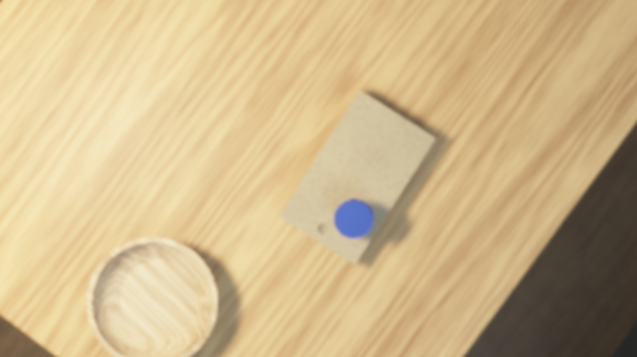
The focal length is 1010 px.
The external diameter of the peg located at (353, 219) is 3.6cm.
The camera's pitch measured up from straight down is 5 deg.
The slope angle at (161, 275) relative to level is 0 deg.
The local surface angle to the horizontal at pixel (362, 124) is 0 deg.
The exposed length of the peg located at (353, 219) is 2.4cm.
